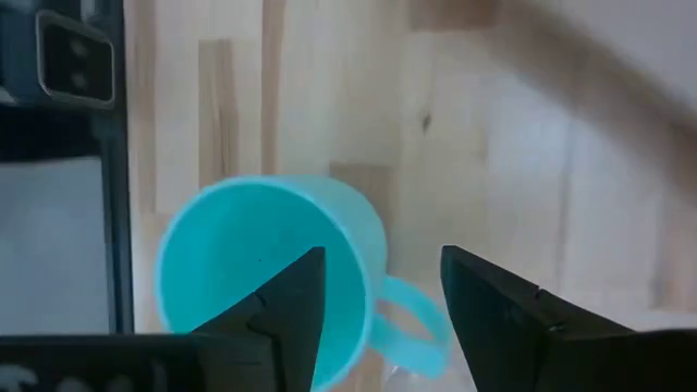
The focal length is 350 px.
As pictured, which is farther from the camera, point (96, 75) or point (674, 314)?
point (96, 75)

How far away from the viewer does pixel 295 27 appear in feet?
0.701

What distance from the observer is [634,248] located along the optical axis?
0.605 feet

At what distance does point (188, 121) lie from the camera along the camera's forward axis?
23.4 cm

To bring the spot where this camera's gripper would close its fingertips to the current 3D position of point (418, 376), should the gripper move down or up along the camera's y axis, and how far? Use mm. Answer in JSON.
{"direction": "down", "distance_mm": 89}

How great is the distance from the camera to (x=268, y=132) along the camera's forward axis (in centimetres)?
22.2

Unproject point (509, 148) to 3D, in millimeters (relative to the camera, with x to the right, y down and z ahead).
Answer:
(87, -27, 193)

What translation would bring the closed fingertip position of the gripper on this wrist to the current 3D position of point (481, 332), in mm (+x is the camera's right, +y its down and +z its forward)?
(19, 12, -30)

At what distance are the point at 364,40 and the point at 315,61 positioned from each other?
3.2 centimetres

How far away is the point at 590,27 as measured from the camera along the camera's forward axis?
147 millimetres

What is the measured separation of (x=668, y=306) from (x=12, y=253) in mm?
437

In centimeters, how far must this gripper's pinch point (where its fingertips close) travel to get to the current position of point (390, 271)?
10.7

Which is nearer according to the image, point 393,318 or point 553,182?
point 553,182

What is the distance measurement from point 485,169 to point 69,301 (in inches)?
12.15

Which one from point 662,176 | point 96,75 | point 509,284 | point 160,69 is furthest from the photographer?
point 160,69

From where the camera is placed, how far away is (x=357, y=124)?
210mm

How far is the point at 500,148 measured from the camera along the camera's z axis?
7.65 inches

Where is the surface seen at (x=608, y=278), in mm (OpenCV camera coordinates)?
(139, 43, 188)

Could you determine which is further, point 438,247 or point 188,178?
point 188,178

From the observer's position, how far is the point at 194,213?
0.134 m

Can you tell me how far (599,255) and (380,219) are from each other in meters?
0.120

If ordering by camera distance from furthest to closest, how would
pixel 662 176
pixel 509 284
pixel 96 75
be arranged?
1. pixel 96 75
2. pixel 662 176
3. pixel 509 284

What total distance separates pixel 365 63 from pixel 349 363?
16.0 cm

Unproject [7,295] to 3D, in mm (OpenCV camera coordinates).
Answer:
(-269, 76, 275)

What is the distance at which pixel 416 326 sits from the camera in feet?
0.694

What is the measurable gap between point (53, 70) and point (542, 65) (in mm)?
265

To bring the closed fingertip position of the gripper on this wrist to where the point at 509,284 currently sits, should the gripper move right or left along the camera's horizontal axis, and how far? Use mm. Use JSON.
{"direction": "right", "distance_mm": 24}
